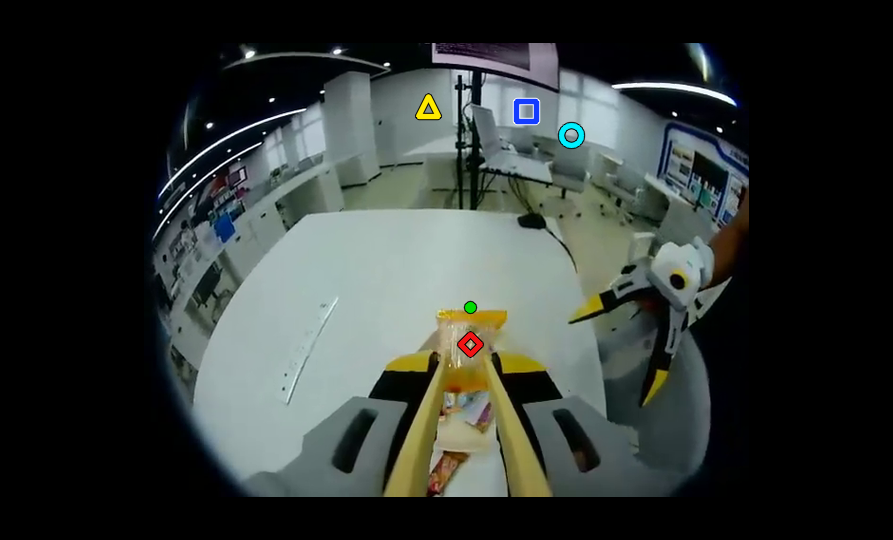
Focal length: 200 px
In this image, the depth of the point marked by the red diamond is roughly 0.4 feet.
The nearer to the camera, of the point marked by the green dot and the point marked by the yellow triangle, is the point marked by the green dot.
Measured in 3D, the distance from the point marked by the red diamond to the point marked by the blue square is 14.8 feet.
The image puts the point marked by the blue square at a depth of 9.3 feet.
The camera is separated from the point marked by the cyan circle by 9.5 feet.
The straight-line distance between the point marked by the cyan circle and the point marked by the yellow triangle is 10.0 feet.
